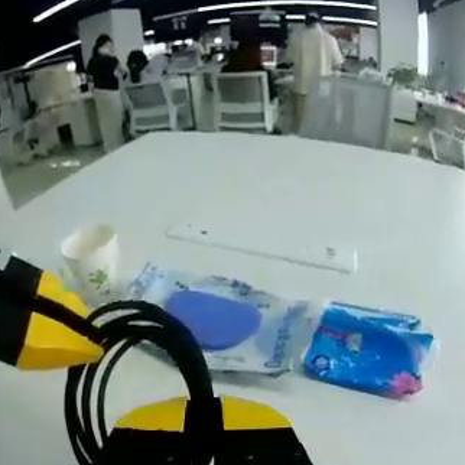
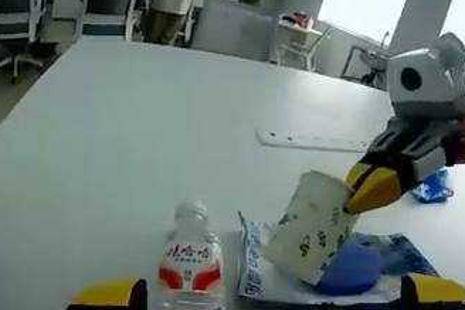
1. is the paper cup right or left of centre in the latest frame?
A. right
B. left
A.
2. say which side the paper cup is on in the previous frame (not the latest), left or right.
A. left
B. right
A.
